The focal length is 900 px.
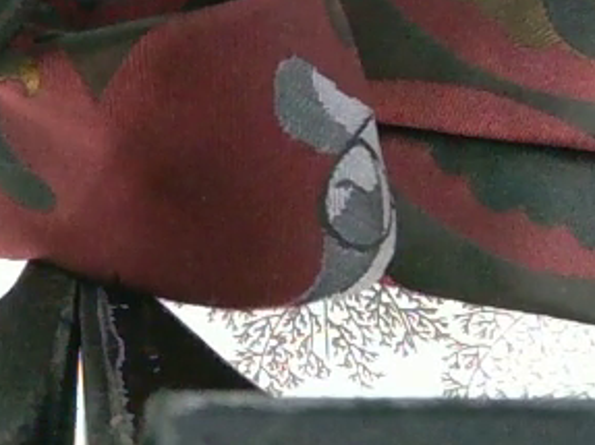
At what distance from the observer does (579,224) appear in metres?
0.139

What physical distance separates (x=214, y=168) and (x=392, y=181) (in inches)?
1.72

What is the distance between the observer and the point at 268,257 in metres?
0.104

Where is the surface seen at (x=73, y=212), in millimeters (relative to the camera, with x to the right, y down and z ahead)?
(-28, -1, 109)

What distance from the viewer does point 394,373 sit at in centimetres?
15.0

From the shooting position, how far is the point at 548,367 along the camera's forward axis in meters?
0.147

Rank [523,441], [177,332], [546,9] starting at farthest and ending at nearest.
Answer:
[546,9] > [177,332] > [523,441]

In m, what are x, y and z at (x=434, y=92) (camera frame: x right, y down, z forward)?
(0.018, -0.018, 0.129)

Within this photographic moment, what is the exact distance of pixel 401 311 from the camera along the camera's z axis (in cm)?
14.8

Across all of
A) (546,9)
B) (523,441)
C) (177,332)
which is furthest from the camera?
(546,9)

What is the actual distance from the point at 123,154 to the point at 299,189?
0.068 ft

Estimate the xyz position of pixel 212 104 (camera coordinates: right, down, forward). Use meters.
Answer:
(-0.010, -0.013, 0.101)

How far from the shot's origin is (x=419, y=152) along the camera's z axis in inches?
5.44

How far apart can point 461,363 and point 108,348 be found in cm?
7.3

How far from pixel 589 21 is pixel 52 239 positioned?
0.245 feet

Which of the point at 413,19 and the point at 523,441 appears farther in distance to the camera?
the point at 413,19

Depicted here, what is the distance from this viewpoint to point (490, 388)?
0.149m

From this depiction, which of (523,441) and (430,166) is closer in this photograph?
(523,441)

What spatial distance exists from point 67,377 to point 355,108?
47mm

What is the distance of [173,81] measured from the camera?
0.100 m

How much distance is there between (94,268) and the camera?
0.109 metres
